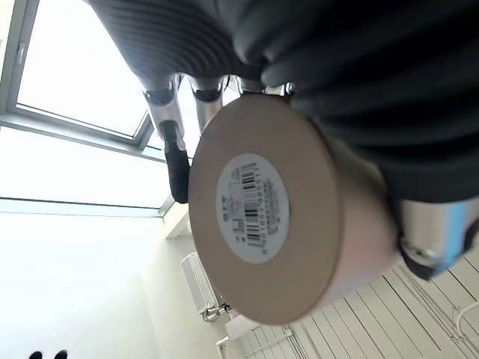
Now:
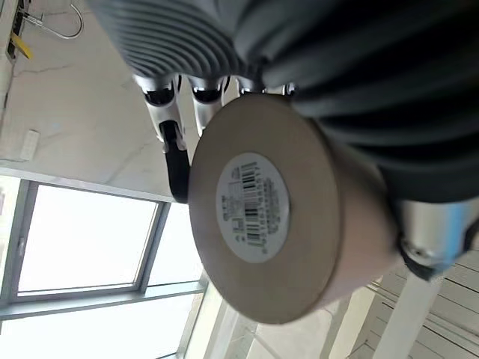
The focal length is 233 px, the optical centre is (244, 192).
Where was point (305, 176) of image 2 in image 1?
moved
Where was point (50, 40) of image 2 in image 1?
out of view
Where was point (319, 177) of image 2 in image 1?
moved
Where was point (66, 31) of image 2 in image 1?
out of view
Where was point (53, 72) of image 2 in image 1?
out of view
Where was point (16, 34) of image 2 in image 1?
out of view
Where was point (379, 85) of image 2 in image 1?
on the gripper
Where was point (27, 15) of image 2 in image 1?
out of view
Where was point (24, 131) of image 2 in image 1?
out of view
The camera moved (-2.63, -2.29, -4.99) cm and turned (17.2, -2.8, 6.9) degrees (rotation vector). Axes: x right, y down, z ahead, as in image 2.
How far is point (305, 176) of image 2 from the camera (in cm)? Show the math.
In image 1: it moved, so can't triangulate
Depth by eye: about 7.6 cm
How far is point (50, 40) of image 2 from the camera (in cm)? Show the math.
In image 1: out of view, so can't triangulate
Depth by eye: about 117.0 cm
